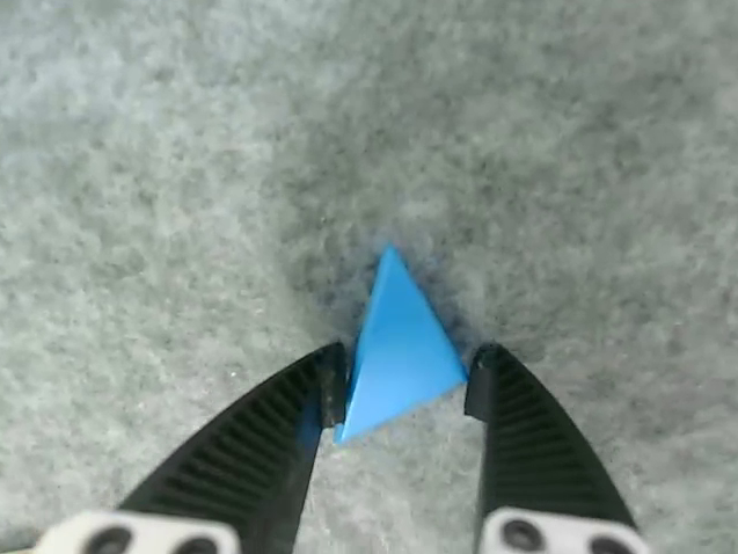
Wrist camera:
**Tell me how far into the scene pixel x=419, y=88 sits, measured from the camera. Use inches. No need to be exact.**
4

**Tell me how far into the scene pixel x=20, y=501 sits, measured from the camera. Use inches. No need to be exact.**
6

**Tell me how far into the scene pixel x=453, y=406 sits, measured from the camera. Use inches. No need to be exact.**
5

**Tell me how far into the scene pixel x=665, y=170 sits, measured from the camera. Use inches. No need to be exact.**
4

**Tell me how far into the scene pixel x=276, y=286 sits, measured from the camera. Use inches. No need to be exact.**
5

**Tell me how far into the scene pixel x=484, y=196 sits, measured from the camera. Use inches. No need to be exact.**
4

